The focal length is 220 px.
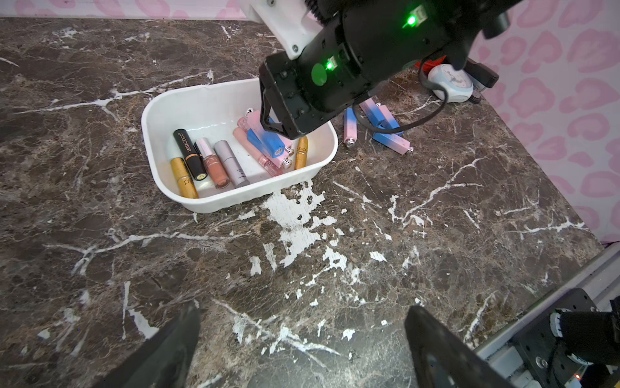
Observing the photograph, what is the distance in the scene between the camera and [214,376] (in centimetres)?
23.5

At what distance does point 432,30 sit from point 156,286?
33.7cm

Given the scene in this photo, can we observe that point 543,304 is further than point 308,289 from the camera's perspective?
Yes

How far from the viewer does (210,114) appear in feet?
1.128

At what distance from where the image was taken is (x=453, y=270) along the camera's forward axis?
353mm

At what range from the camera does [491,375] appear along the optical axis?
62 mm

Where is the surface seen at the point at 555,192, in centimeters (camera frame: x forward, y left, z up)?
(49.1, -57.1, 0.0)

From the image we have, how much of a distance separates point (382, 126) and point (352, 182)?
0.154 m

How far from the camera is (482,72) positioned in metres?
0.532

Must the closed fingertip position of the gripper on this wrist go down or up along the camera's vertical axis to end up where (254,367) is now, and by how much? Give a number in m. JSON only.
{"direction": "down", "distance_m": 0.135}

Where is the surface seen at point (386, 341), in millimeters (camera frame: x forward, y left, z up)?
(287, -109, -185)

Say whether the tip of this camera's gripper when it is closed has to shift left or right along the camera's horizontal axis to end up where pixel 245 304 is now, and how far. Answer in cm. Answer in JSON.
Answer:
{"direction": "left", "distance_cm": 7.2}

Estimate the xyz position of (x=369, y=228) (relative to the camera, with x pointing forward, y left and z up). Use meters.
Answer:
(0.350, -0.106, -0.055)

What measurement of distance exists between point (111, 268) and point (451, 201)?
53.6cm

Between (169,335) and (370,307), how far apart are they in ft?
0.935

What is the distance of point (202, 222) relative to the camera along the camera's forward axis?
0.978ft

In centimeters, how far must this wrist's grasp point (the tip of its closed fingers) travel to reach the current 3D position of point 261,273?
20.7

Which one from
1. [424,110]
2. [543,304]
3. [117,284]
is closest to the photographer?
[117,284]

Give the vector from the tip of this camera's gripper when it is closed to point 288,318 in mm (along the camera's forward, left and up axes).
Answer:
(178, 20, -98)

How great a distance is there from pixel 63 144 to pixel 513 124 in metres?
0.962

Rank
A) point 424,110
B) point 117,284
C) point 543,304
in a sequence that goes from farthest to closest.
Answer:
point 424,110
point 543,304
point 117,284

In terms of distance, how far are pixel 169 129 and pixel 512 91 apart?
2.698 ft

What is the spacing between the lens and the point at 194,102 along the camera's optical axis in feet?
1.037

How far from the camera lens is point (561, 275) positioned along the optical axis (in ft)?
1.306

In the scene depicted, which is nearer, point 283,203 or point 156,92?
point 283,203

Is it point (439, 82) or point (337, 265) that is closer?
point (337, 265)

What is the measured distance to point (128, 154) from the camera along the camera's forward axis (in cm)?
31.4
